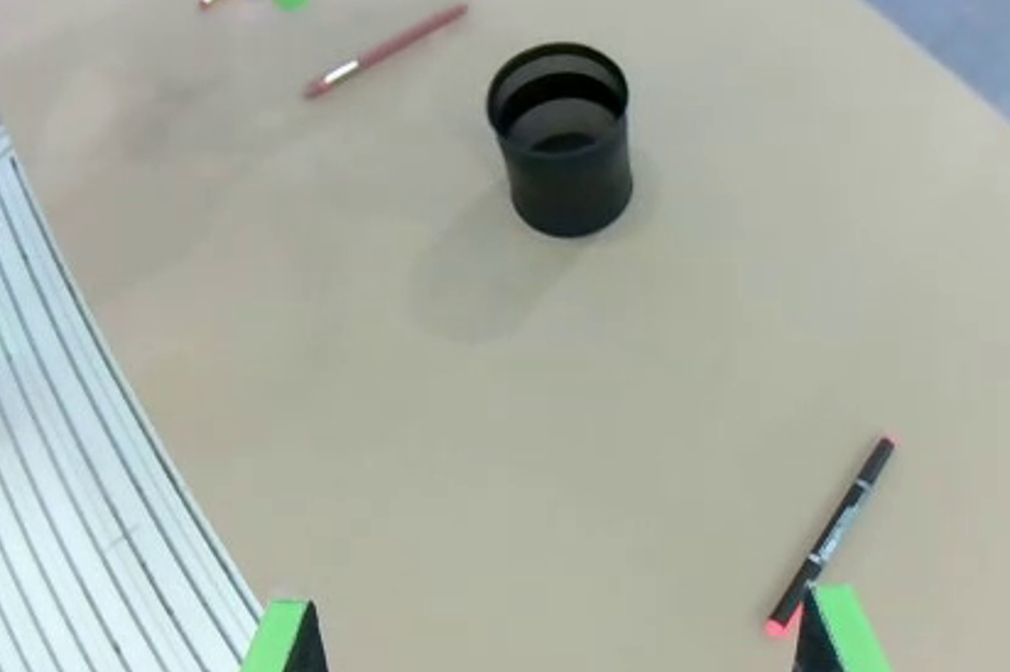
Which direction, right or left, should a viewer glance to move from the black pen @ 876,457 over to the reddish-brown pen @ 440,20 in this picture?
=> left
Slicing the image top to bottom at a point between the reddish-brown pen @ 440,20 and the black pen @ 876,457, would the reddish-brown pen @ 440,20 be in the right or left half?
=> left
